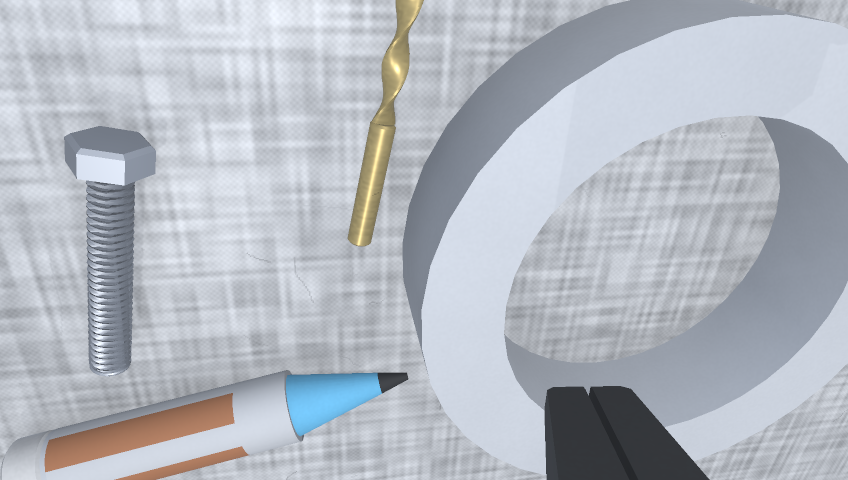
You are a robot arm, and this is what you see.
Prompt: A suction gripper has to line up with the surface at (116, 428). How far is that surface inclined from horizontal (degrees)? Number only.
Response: 79

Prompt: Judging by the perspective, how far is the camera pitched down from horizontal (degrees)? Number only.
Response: 58

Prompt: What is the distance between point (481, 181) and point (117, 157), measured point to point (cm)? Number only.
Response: 6.0

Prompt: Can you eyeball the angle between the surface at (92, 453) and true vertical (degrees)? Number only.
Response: 40

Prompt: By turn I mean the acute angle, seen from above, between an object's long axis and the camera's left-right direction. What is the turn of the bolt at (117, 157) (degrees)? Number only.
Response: 76

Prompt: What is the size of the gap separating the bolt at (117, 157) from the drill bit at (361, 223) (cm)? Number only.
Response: 3.7

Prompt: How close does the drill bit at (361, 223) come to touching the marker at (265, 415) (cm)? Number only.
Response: 3.2

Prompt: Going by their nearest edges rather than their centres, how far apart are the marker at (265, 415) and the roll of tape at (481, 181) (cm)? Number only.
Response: 0.6

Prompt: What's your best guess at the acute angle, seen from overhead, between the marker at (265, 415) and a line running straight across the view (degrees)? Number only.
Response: 10

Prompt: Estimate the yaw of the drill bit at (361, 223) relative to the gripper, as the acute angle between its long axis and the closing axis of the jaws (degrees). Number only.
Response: 77

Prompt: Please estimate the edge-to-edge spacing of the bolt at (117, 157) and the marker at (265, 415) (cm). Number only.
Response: 1.3

